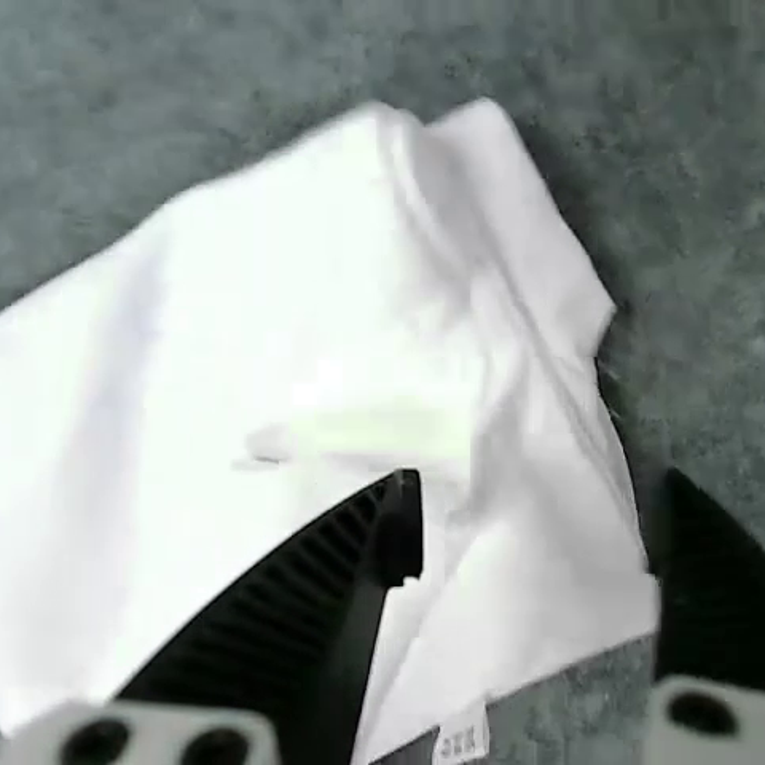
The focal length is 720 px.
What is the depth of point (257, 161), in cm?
16.8
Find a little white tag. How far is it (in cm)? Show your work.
Position in the image: (464, 740)
Opposite edges: (439, 733), (488, 733)
Apparent size = 488 - 439 = 49 px
Real size ≈ 1.4 cm
Depth = focal length × real size / apparent size = 720 × 1.4 / 49 = 20.6 cm
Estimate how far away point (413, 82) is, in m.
0.164
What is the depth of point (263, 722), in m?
0.074
